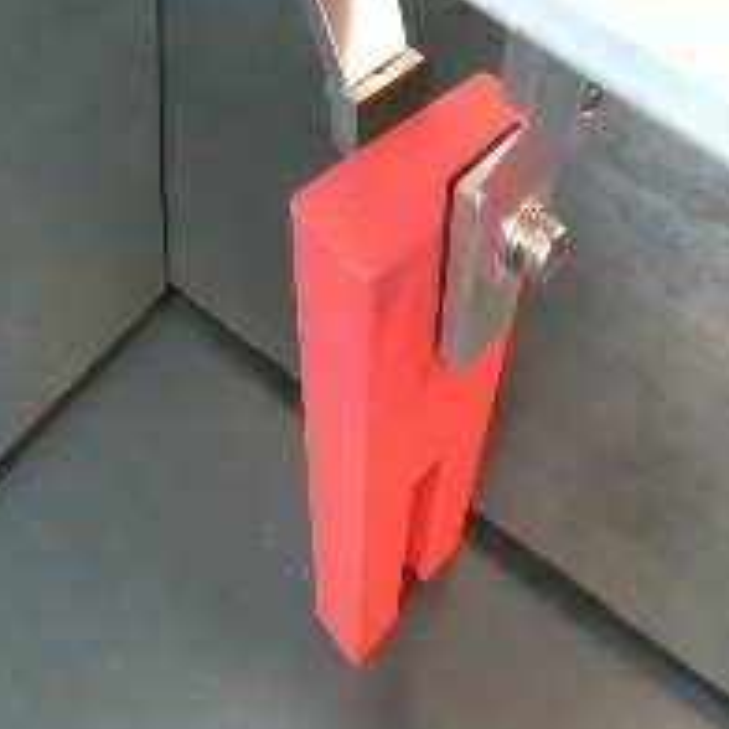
depth from camera for the point at <641, 239>
Answer in m. 0.223m
How far away from the viewer does the point at <671, 362> sit? Answer in m. 0.217m
which one closer to camera, the point at <366, 370> or the point at <5, 321>? the point at <366, 370>
Figure out whether the point at <165, 91> or the point at <262, 451> is nearer the camera. the point at <262, 451>
How far is the point at <265, 392> from where the picture was taken? Answer in m. 0.287m
